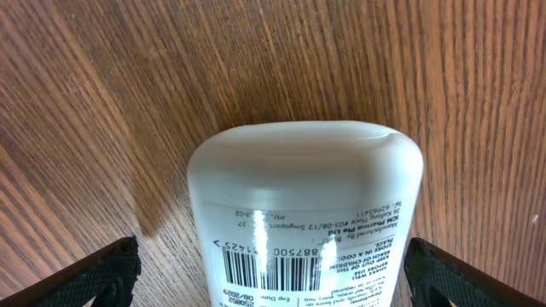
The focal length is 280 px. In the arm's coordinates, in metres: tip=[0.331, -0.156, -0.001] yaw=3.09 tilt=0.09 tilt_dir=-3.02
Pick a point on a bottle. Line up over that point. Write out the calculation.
Bottle: pixel (304, 186)
Where the gripper would land: (270, 252)
Error right in the image: about 0.008 m
Error up in the image: about 0.030 m
Image right, in the arm's axes = (cos(yaw), sin(yaw)) = (cos(3.09), sin(3.09)) = (-0.999, 0.052)
Image up, in the arm's axes = (-sin(yaw), cos(yaw)) = (-0.052, -0.999)
Move = error right * image right + error up * image up = 0.008 * (-0.999, 0.052) + 0.030 * (-0.052, -0.999) = (-0.010, -0.030) m
Goal = tip + move = (0.331, -0.156) + (-0.010, -0.030) = (0.321, -0.186) m
Length of the move = sqrt((-0.010)^2 + (-0.030)^2) = 0.032 m
Lined up already (within 0.02 m)? 0.032 >= 0.02, so no
